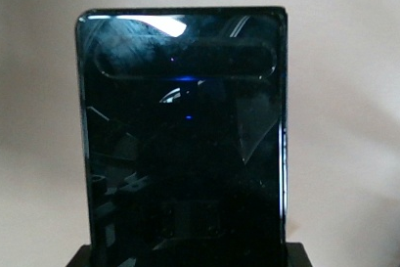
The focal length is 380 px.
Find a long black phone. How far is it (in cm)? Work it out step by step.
Location: (185, 186)
Endpoints: (86, 175), (286, 175)
Size in pixels = 286 - 86 = 200 px
Real size ≈ 7.0 cm
Depth = focal length × real size / size in pixels = 380 × 7.0 / 200 = 13.3 cm
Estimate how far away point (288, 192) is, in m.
0.40
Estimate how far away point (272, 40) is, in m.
0.13
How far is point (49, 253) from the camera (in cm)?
30.9
